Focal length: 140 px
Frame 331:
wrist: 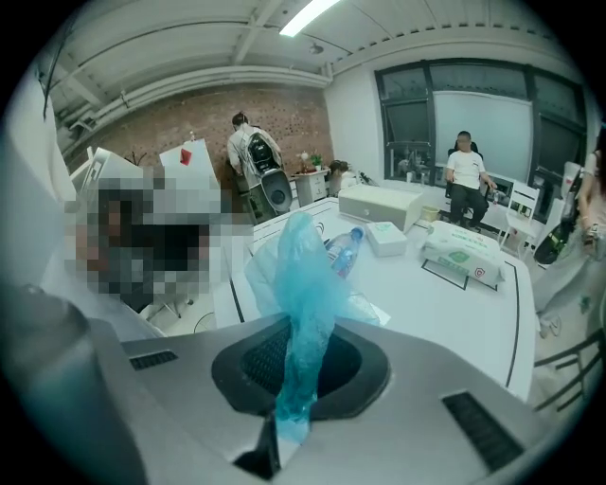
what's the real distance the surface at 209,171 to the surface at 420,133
311.9 cm
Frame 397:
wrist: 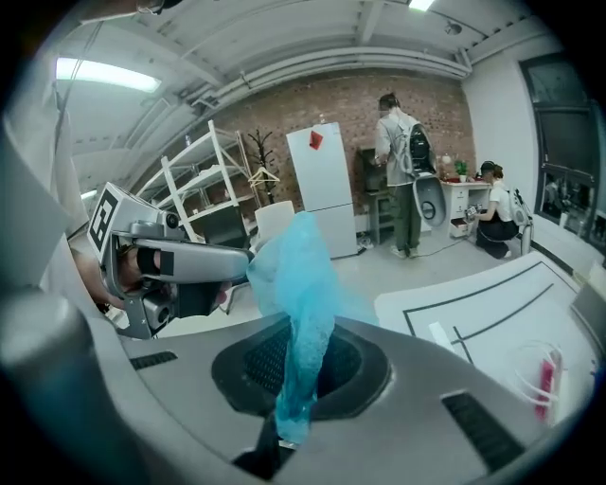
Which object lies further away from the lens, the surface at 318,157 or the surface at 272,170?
the surface at 272,170
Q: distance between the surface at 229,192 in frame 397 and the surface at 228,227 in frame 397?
42.9 cm
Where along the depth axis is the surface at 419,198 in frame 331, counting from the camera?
34.4 cm
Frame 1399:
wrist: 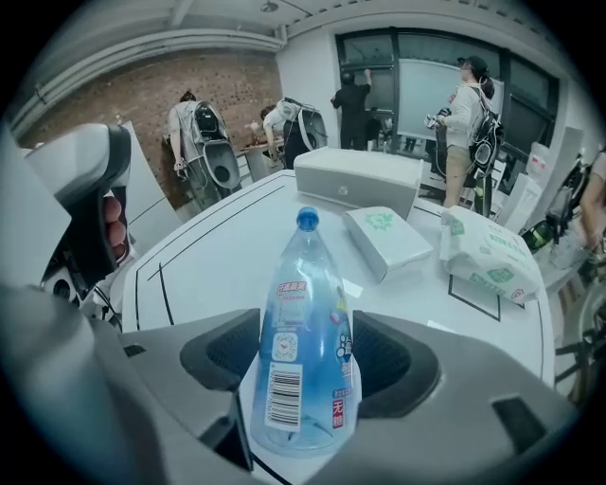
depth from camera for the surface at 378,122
176.8 cm
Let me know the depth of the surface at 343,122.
206.9 cm
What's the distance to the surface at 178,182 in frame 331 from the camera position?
118.4 cm
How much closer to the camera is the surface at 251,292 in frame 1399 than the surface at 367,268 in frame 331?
10.5 cm
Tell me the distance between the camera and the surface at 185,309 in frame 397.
12.2 cm
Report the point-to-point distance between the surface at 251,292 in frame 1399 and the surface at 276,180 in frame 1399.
36.3 cm
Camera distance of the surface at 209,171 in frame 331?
134.0 cm
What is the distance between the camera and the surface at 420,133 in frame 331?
161.5 cm
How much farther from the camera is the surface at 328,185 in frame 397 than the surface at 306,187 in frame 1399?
108.9 cm
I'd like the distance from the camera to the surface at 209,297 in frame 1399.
16.4 cm
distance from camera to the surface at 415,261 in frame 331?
26.3 cm
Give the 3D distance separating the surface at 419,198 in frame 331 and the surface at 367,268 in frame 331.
28.8 cm
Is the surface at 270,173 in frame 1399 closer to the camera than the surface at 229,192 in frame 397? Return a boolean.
false
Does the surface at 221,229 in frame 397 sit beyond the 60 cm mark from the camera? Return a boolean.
true
